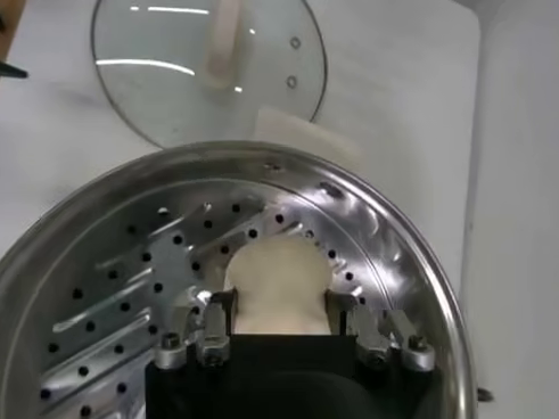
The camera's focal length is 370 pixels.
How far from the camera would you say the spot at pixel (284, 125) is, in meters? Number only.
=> 0.451
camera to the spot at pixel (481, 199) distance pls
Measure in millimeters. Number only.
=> 522
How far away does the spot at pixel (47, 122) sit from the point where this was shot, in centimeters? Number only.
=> 38.1
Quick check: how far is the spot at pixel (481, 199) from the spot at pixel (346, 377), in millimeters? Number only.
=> 465
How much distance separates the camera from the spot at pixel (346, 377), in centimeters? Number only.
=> 13.8
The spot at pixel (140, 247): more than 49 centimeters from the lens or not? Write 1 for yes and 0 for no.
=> 0
